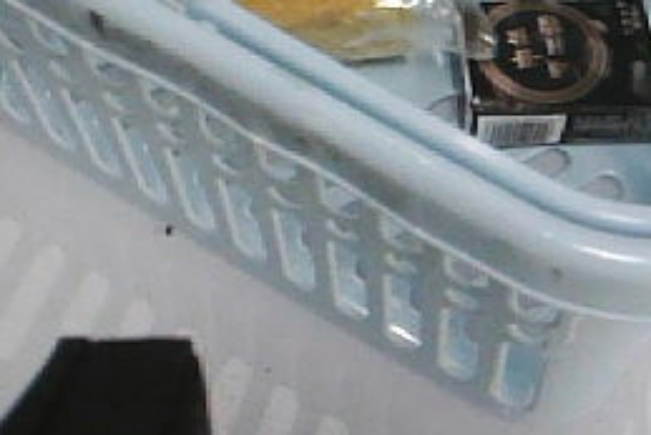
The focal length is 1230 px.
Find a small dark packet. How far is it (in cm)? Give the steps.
Location: (564, 69)
Opposite edges: (565, 1), (565, 142)
Size in the image = 142 - 1 = 141 px
Physical size ≈ 5.3 cm
Distance from the camera = focal length · physical size / size in the image = 1230 · 5.3 / 141 = 46.2 cm
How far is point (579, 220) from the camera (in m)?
0.235
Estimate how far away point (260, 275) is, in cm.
41.7
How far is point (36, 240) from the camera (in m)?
0.426
